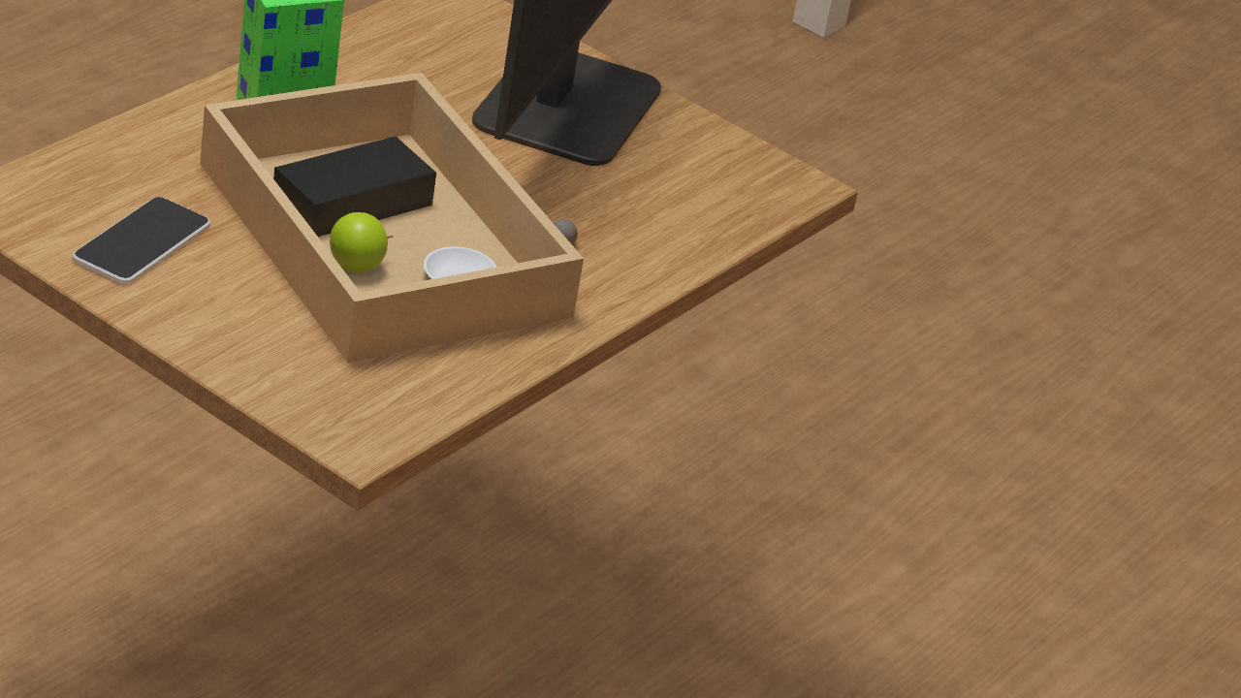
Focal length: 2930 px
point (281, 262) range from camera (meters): 3.03
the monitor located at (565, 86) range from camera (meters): 3.38
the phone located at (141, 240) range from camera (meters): 3.03
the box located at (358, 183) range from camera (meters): 3.11
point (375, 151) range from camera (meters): 3.16
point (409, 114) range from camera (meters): 3.27
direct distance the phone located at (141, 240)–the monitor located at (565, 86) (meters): 0.59
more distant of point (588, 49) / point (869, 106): point (869, 106)
